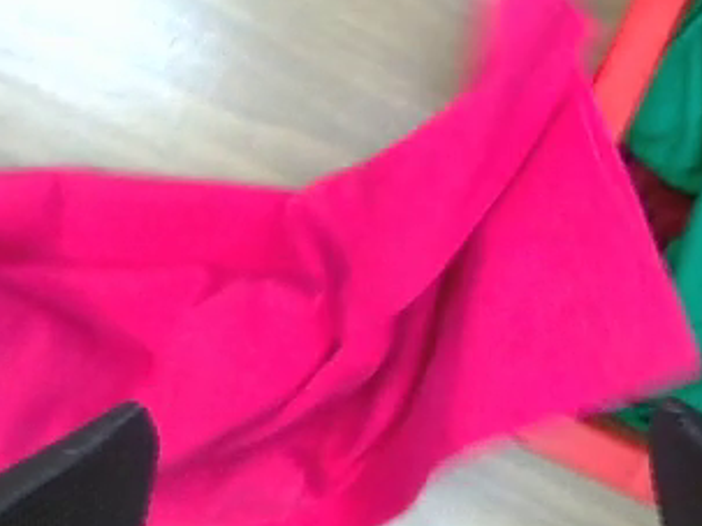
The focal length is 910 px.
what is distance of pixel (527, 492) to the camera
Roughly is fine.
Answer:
~328mm.
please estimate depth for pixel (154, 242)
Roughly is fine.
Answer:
~314mm.
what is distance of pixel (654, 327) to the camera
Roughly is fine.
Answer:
~229mm.
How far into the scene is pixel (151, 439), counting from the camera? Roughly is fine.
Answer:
~152mm.
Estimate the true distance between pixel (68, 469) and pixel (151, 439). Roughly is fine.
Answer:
~34mm.
